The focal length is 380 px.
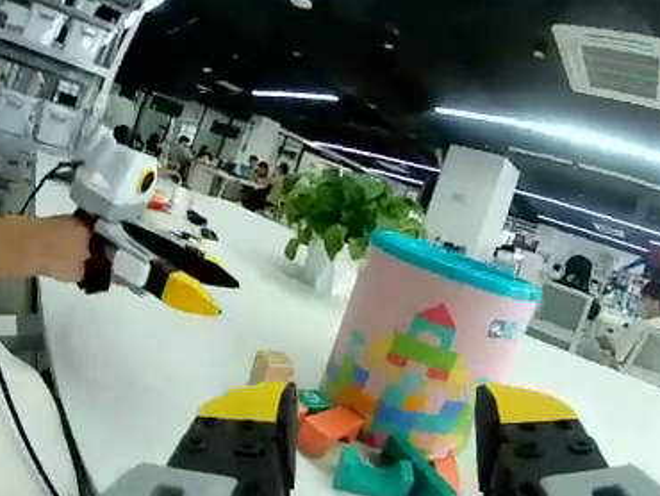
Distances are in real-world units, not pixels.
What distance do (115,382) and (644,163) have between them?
5.07 m

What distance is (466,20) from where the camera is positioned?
2.47m

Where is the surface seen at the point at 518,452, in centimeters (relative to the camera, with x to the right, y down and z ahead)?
(4.1, 4.9, 6.9)

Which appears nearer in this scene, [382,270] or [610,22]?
[382,270]

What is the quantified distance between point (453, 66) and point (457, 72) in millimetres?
105

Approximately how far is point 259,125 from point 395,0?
11.753ft

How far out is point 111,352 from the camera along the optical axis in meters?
0.34

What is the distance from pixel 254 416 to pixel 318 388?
37.4 centimetres

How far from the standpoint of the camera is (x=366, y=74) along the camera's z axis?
430.8cm

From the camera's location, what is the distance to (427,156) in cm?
561.0

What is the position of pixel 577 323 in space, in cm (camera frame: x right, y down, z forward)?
(174.8, 58.8, 222.6)

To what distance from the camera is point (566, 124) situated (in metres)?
3.33

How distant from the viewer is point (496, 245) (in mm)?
5606

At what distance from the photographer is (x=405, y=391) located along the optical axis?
327mm

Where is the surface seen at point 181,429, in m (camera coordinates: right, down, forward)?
(-0.130, 0.156, 0.276)

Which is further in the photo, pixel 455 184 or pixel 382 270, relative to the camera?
pixel 455 184

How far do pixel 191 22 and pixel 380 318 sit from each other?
5.40m

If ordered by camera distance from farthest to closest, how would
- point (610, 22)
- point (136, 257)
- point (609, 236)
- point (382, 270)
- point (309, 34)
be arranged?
point (609, 236) > point (309, 34) > point (610, 22) > point (382, 270) > point (136, 257)

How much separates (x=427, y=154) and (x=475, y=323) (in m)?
5.69

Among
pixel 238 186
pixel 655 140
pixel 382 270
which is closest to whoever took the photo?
pixel 382 270

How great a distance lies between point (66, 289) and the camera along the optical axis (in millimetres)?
406

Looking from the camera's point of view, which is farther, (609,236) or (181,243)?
(609,236)

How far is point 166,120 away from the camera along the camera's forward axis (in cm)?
555.9
